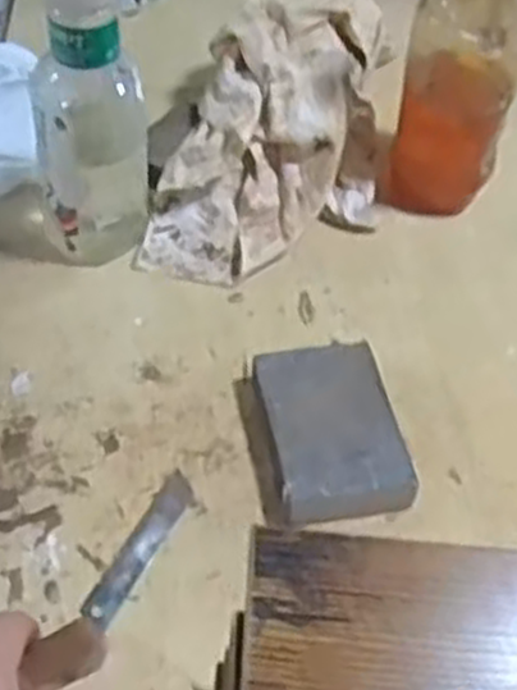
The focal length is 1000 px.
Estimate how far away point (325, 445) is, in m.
0.542
